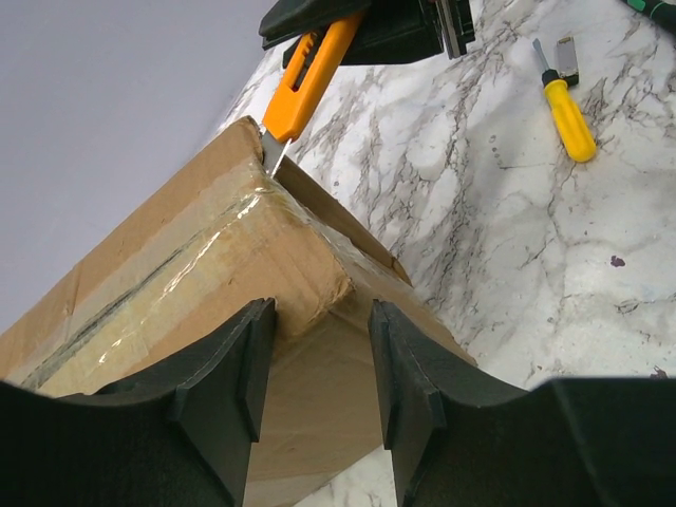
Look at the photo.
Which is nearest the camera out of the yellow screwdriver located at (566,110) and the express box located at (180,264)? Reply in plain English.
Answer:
That would be the express box.
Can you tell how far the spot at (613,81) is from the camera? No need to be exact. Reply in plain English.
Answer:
It's roughly 34 cm from the lens.
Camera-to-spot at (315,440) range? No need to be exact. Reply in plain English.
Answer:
Around 24 cm.
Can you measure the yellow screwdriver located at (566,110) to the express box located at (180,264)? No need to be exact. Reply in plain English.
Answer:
I'd say 32 cm.
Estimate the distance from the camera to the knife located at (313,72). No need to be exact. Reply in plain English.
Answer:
Somewhere near 20 cm.
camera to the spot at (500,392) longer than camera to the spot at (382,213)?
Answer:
nope
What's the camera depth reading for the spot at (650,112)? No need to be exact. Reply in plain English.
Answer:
Estimated at 32 cm.
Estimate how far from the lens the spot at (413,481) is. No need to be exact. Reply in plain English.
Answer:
Somewhere near 8 cm.
